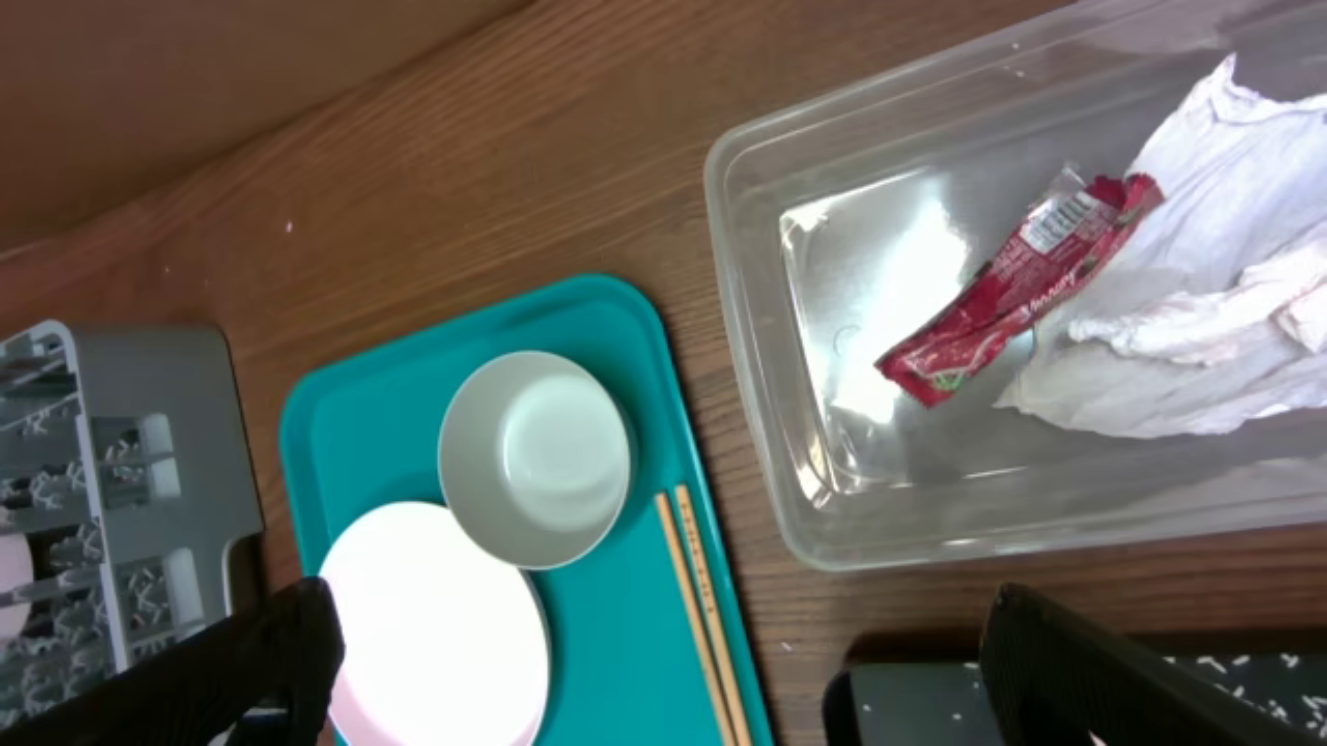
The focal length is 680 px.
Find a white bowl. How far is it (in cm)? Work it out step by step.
Location: (531, 442)
Opposite edges: (535, 353), (535, 568)
Span in the image = 568 - 353 = 215 px
Physical span ≈ 12.3 cm
Depth = focal length * physical span / span in the image = 680 * 12.3 / 215 = 38.9 cm
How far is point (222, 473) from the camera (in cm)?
48.9
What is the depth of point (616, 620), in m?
0.404
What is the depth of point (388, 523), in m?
0.453
